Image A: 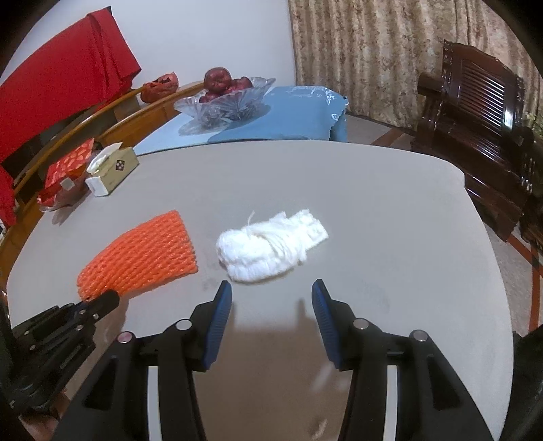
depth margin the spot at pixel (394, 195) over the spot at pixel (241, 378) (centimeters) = 10
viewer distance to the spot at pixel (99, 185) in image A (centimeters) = 33
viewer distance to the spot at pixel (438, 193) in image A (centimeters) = 21
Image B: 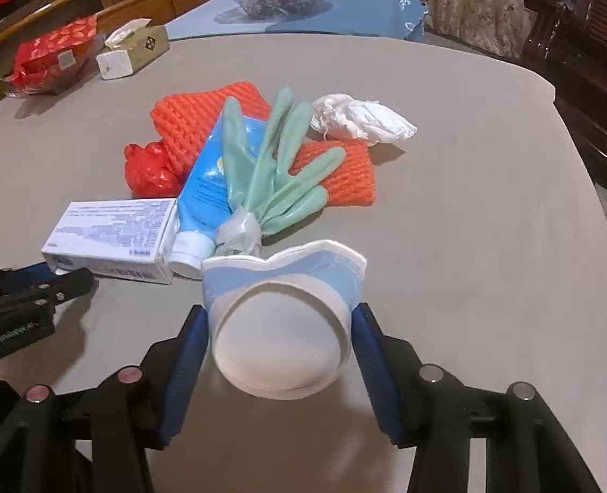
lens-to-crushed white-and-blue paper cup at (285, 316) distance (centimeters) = 11
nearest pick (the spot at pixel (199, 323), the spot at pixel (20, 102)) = spot at pixel (199, 323)
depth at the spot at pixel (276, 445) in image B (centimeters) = 15
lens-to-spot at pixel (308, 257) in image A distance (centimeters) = 18
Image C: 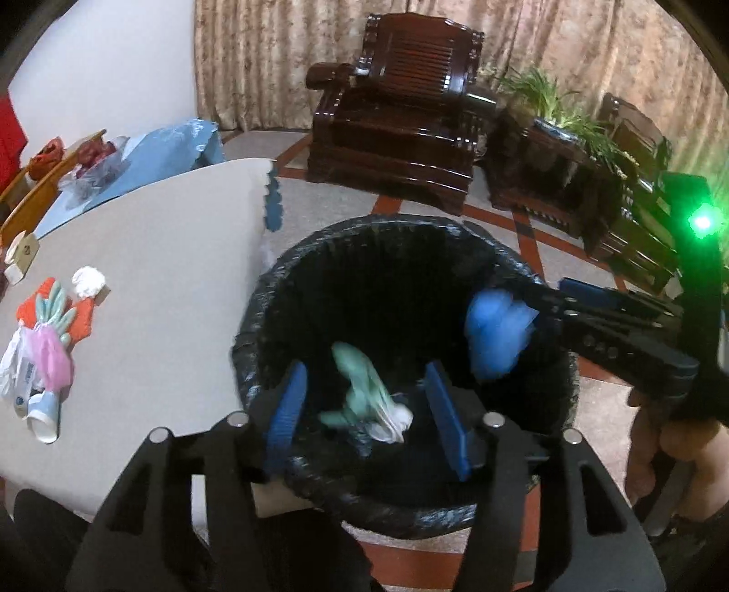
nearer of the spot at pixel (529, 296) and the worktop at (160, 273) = spot at pixel (529, 296)
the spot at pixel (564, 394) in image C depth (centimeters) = 21
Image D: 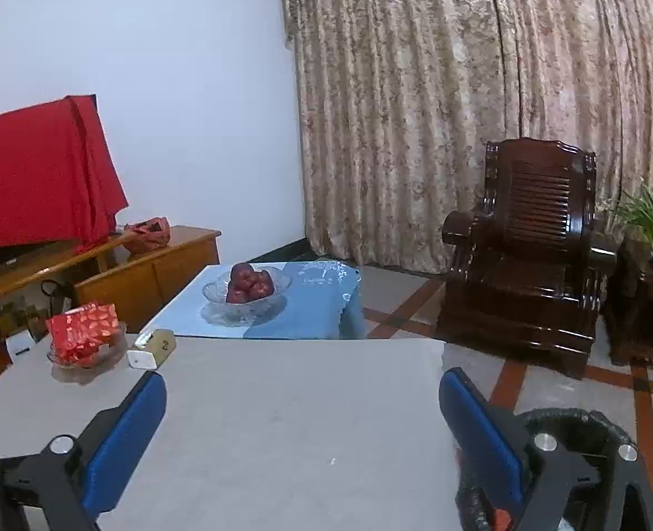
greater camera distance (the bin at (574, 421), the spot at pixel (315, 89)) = spot at pixel (315, 89)
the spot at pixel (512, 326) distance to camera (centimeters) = 135
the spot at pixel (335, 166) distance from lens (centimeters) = 267
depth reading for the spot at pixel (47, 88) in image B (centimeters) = 43
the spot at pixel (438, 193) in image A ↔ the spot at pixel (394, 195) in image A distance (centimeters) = 8
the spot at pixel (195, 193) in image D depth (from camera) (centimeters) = 207
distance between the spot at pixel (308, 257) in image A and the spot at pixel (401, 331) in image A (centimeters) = 10
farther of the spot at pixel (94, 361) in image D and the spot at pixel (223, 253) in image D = spot at pixel (223, 253) in image D
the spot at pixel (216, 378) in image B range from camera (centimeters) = 17
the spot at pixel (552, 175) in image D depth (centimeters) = 160
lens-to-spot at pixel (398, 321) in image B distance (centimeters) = 19
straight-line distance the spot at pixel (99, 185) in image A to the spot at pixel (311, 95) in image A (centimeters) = 66
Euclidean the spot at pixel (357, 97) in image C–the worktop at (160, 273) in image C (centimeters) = 143
